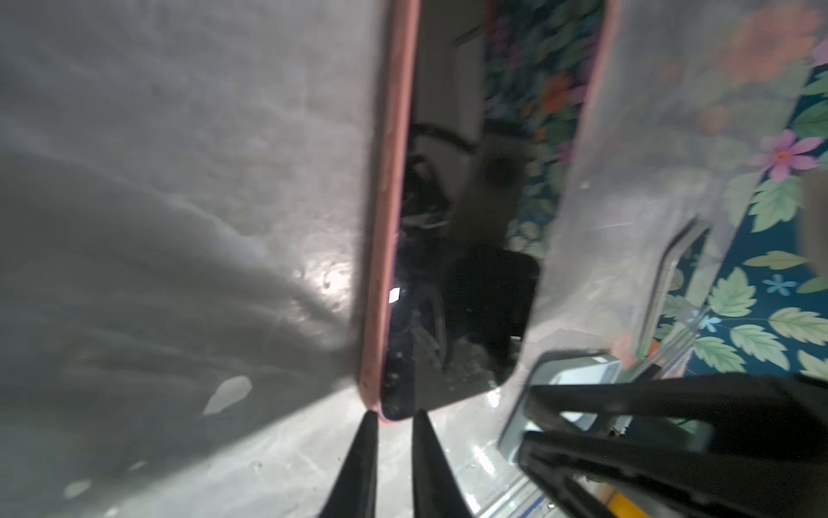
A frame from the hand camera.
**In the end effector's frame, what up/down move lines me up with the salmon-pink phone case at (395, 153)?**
Up 7.7 cm

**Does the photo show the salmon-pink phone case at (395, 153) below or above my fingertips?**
Above

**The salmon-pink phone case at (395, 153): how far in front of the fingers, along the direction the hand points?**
Roughly 2.4 cm

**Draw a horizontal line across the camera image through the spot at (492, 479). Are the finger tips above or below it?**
Above

